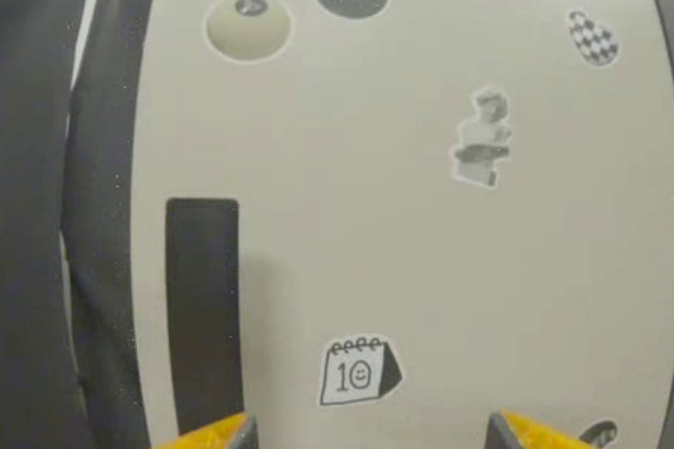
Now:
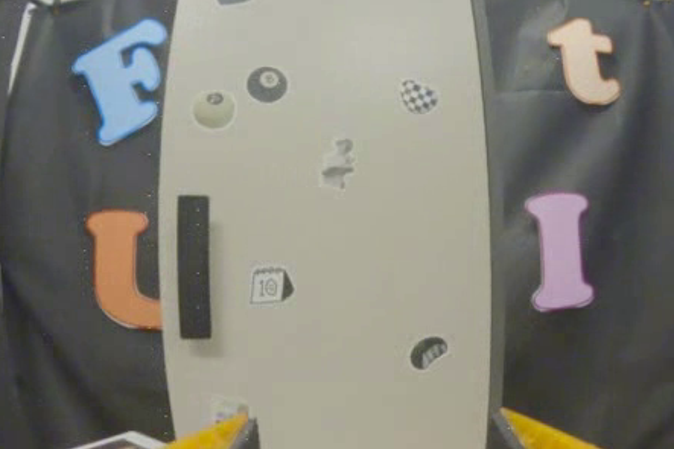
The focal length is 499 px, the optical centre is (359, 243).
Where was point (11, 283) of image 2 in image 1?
[81, 283]
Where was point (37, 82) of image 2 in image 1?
[105, 65]
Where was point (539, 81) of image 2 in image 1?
out of view
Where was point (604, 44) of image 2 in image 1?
out of view
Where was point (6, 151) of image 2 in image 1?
[75, 138]
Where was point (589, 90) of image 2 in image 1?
out of view
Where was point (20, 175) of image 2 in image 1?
[90, 165]
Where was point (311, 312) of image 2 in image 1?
[410, 398]
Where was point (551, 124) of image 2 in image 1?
out of view
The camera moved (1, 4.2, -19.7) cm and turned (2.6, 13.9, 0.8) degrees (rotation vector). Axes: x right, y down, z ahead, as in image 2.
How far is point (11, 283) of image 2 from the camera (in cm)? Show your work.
Same point in image 1: (81, 283)
Lens distortion: too large to triangulate
Estimated depth ≈ 103.0 cm
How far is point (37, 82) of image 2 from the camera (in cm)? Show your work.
Same point in image 1: (105, 65)
Lens distortion: too large to triangulate
Estimated depth ≈ 107.5 cm
